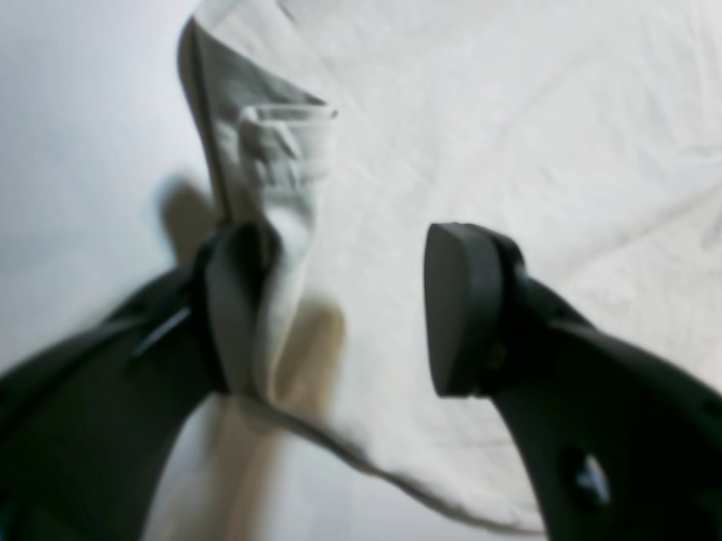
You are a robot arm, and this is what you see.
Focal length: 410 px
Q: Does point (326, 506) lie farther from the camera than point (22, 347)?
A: Yes
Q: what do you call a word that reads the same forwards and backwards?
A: a word like that is called a palindrome.
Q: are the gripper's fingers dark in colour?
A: yes, they're dark
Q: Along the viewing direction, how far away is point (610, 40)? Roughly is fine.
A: The image puts point (610, 40) at a depth of 0.24 m.
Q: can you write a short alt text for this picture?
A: dark gripper fingers over a pale, creased cloth
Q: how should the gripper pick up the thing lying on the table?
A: pinch a raised fold and lift gently
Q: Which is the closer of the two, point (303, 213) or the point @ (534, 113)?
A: Of point (303, 213) and the point @ (534, 113), nearest the camera position is point (303, 213).
